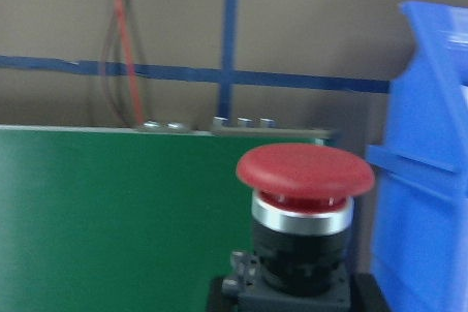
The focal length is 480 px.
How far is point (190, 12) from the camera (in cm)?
34.5
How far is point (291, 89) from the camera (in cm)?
36.0
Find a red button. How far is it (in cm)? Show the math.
Location: (321, 174)
Edges: (236, 170), (373, 175)
Apparent size = √((373 − 236)² + (175 − 170)²) = 137 px
Physical size ≈ 4.1 cm
Depth = focal length × physical size ÷ apparent size = 480 × 4.1 ÷ 137 = 14.4 cm
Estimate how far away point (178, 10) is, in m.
0.34
